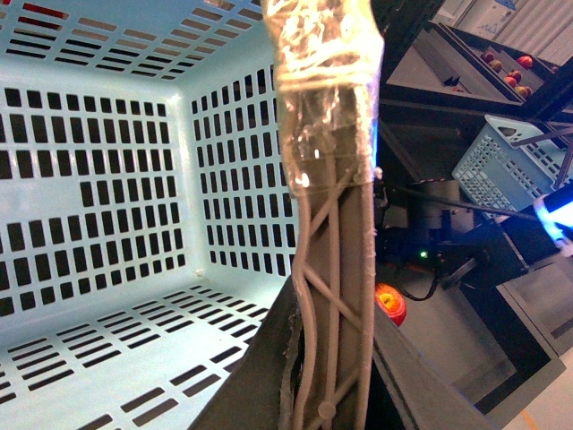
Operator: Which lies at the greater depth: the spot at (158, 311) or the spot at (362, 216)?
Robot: It would be the spot at (158, 311).
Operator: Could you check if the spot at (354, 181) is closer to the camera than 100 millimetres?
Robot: yes
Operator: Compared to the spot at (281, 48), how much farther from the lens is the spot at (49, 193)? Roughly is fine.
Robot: Close to 208 millimetres.
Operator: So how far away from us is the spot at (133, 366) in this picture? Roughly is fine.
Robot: It's roughly 237 millimetres from the lens.
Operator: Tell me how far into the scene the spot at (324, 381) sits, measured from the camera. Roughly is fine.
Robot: Around 69 millimetres.
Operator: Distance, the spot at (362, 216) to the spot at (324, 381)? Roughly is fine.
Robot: Looks like 33 millimetres.
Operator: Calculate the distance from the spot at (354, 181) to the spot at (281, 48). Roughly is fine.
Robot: It comes to 31 millimetres.
